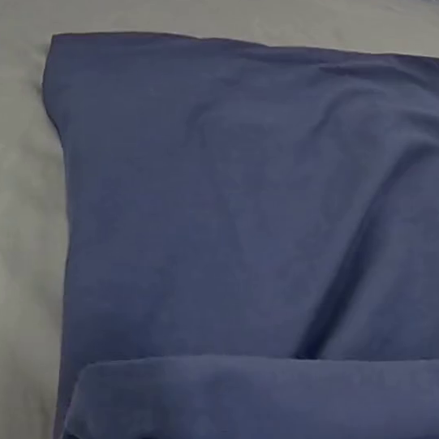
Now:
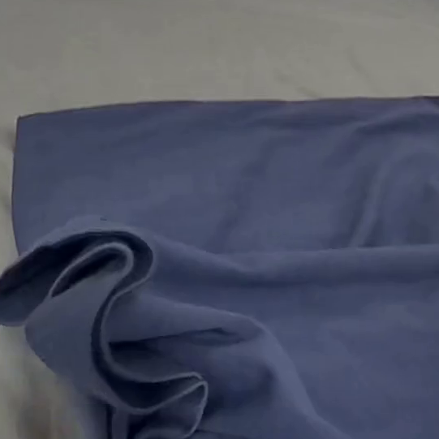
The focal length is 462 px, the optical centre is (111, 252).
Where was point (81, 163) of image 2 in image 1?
[98, 67]
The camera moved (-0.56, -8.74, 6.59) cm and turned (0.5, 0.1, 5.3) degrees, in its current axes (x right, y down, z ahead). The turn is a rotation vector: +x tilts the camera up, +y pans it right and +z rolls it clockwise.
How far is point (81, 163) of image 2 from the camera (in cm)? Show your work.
In image 1: (98, 67)
Lens distortion: too large to triangulate
Depth ≈ 28.6 cm
